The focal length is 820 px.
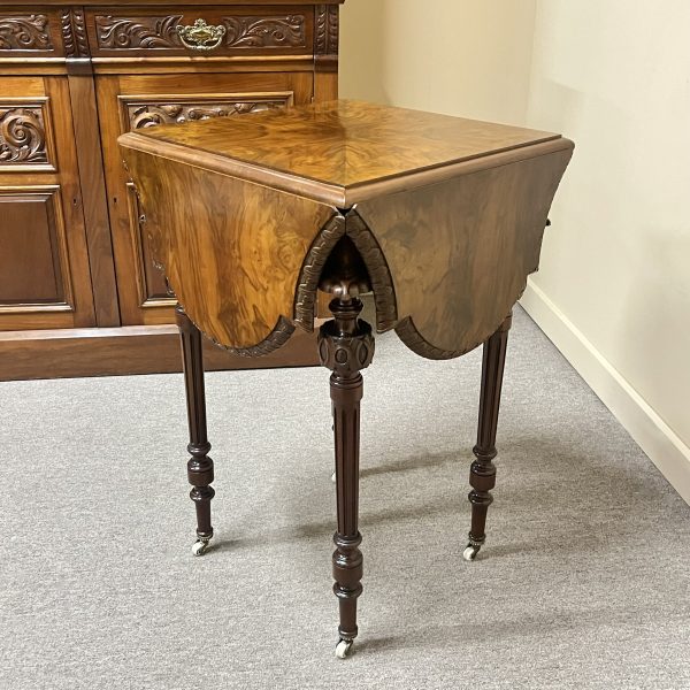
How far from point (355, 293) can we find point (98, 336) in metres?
1.47

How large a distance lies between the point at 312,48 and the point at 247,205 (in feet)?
3.63

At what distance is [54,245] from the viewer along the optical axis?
7.62 ft

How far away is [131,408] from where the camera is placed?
2.30m

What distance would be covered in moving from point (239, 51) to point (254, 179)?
1121mm

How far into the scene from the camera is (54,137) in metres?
2.21

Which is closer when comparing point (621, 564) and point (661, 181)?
point (621, 564)

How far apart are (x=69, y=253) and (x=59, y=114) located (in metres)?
0.39

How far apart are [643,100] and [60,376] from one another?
1.82m

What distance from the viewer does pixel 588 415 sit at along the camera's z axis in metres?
2.28

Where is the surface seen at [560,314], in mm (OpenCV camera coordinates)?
(705, -100, 2668)

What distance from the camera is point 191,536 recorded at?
1792mm

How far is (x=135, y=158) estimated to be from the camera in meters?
1.43

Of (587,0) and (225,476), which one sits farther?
(587,0)

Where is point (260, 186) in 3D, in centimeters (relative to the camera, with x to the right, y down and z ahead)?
(-12, -23, 120)

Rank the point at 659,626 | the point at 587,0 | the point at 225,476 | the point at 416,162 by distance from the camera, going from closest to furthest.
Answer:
the point at 416,162 → the point at 659,626 → the point at 225,476 → the point at 587,0

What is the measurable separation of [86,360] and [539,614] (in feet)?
5.01

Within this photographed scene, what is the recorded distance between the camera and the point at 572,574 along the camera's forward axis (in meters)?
1.68

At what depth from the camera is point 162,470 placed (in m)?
2.02

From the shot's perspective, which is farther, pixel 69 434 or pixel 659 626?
pixel 69 434

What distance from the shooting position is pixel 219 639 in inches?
59.4

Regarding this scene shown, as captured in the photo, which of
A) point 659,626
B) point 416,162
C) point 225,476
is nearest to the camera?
point 416,162

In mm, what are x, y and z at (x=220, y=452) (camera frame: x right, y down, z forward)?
(-321, 277, 2102)
